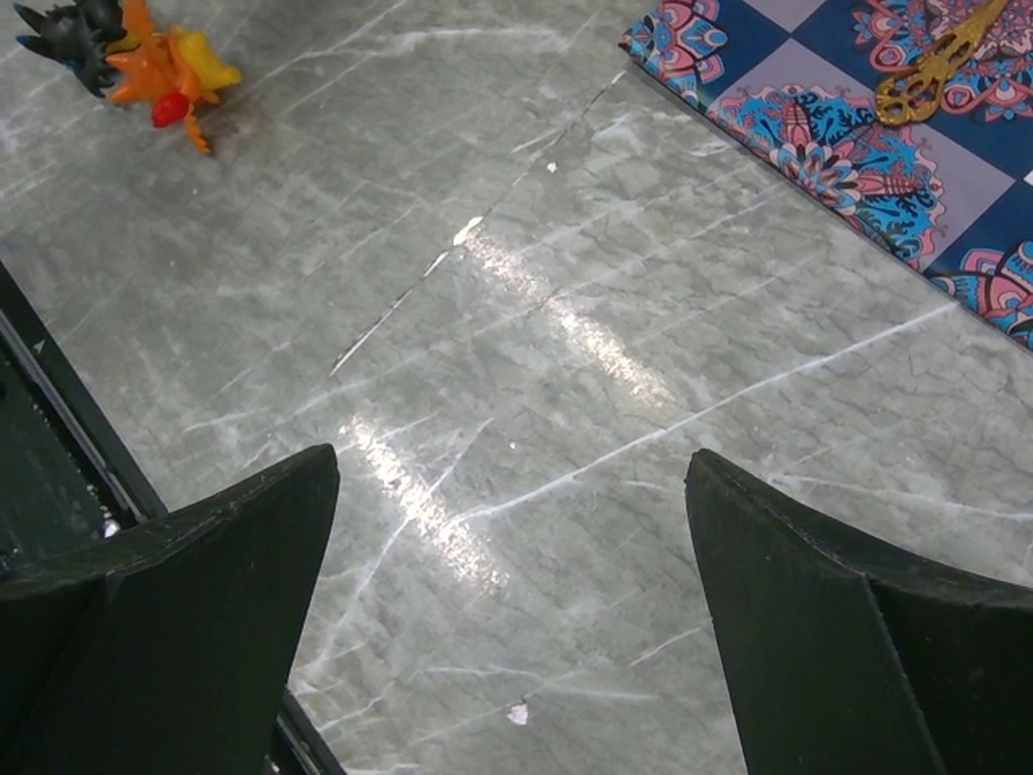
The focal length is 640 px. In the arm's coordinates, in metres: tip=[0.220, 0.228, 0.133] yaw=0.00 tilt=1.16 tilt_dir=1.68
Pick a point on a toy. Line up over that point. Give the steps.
Toy: pixel (73, 36)
Going straight down, the gripper lands at: (593, 505)
Gap right in the picture ≈ -0.299 m
Gap up in the picture ≈ 0.278 m
Picture right, in the arm's axes = (cos(yaw), sin(yaw)) = (cos(0.00), sin(0.00)) = (1.000, 0.000)
Picture up, in the arm's axes = (-sin(yaw), cos(yaw)) = (0.000, 1.000)
Move = gap right × picture right + gap up × picture up = -0.299 × (1.000, 0.000) + 0.278 × (0.000, 1.000) = (-0.299, 0.278) m
Target = tip + move = (0.220, 0.228) + (-0.299, 0.278) = (-0.079, 0.506) m
Distance to move = √((-0.299)² + 0.278²) = 0.408 m
Already lined up (within 0.02 m)? 0.408 ≥ 0.02, so no
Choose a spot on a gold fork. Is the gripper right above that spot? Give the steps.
Gold fork: pixel (909, 96)
Going straight down, the gripper lands at: (593, 505)
Gap right in the picture ≈ 0.142 m
Gap up in the picture ≈ 0.169 m
Picture right, in the arm's axes = (cos(yaw), sin(yaw)) = (cos(0.00), sin(0.00)) = (1.000, 0.000)
Picture up, in the arm's axes = (-sin(yaw), cos(yaw)) = (0.000, 1.000)
Move = gap right × picture right + gap up × picture up = 0.142 × (1.000, 0.000) + 0.169 × (0.000, 1.000) = (0.142, 0.169) m
Target = tip + move = (0.220, 0.228) + (0.142, 0.169) = (0.362, 0.397) m
Distance to move = √(0.142² + 0.169²) = 0.221 m
Lined up (within 0.02 m)? 0.221 ≥ 0.02, so no
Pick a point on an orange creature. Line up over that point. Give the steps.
Orange creature: pixel (173, 73)
Going straight down, the gripper lands at: (593, 505)
Gap right in the picture ≈ -0.216 m
Gap up in the picture ≈ 0.231 m
Picture right, in the arm's axes = (cos(yaw), sin(yaw)) = (cos(0.00), sin(0.00)) = (1.000, 0.000)
Picture up, in the arm's axes = (-sin(yaw), cos(yaw)) = (0.000, 1.000)
Move = gap right × picture right + gap up × picture up = -0.216 × (1.000, 0.000) + 0.231 × (0.000, 1.000) = (-0.216, 0.231) m
Target = tip + move = (0.220, 0.228) + (-0.216, 0.231) = (0.004, 0.459) m
Distance to move = √((-0.216)² + 0.231²) = 0.316 m
Already lined up (within 0.02 m)? 0.316 ≥ 0.02, so no
